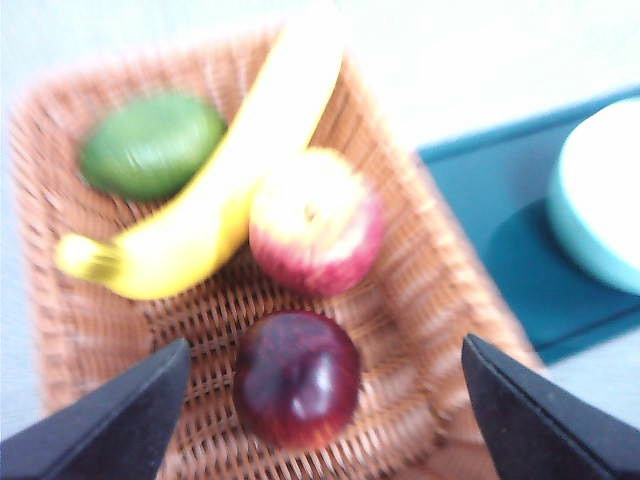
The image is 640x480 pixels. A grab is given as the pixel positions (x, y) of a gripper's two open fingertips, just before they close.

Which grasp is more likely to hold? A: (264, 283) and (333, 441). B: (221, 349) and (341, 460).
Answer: B

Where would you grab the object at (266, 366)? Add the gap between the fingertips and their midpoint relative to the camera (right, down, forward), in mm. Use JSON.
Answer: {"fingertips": [[212, 389], [384, 376]], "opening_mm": 81, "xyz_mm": [-13, 67, 214]}

